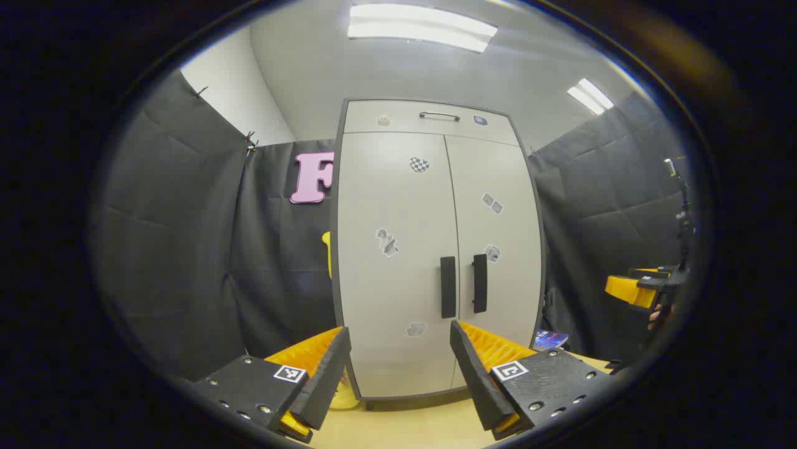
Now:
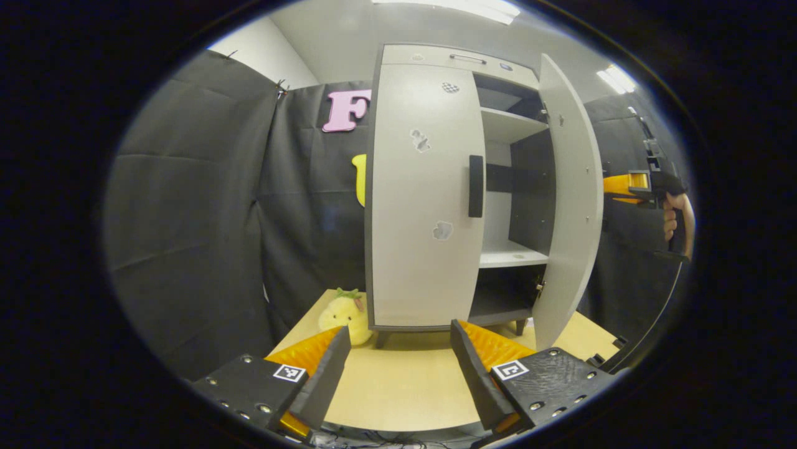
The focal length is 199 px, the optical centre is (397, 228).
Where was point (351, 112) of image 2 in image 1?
[319, 180]
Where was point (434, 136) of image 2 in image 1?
[402, 232]
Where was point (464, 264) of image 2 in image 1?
[441, 352]
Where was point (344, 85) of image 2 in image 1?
[312, 144]
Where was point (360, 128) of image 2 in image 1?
[328, 200]
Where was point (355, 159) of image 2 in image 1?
[324, 237]
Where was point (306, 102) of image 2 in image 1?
[273, 164]
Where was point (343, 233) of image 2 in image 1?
[318, 308]
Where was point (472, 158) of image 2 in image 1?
[443, 260]
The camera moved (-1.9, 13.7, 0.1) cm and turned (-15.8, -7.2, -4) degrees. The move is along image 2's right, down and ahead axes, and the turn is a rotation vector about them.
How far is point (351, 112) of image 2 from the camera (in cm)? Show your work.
Match in image 1: (319, 180)
Lens distortion: too large to triangulate
Estimated depth ≈ 89.9 cm
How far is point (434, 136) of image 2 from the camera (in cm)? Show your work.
Match in image 1: (402, 232)
Lens distortion: too large to triangulate
Estimated depth ≈ 39.7 cm
